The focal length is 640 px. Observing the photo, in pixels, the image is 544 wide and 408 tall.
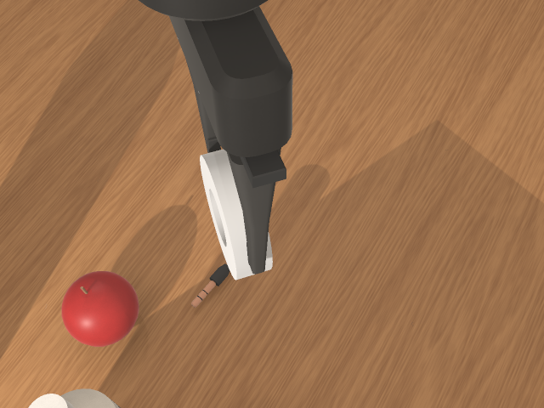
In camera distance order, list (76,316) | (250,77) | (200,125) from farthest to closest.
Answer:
(200,125), (76,316), (250,77)

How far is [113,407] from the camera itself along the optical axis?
0.451 m

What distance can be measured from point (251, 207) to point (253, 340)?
341 millimetres

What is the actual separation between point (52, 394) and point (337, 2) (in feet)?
1.950

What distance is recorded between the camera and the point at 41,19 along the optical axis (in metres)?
0.902

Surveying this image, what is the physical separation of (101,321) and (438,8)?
0.534m

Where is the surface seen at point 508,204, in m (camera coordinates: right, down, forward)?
(0.224, 0.000, 0.603)

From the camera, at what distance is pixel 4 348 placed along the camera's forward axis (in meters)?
0.610

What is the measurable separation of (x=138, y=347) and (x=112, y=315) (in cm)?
5.2

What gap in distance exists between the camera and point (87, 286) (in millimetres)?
559

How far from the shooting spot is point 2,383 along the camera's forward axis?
59.0cm

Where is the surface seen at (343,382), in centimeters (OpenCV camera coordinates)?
(6.0, 15.0, 53.5)

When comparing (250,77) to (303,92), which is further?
(303,92)

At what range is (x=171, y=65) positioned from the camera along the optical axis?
0.800 metres

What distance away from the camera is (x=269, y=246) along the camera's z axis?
1.027ft

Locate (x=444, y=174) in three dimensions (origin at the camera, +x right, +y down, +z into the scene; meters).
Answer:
(0.172, -0.029, 0.635)

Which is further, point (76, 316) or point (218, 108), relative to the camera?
point (76, 316)

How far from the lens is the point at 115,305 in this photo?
0.554 metres

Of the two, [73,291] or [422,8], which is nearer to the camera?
[73,291]

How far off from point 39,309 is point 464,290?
1.331 feet

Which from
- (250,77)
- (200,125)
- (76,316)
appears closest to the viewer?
(250,77)

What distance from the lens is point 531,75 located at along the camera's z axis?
0.688 metres

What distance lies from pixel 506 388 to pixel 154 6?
0.432 m
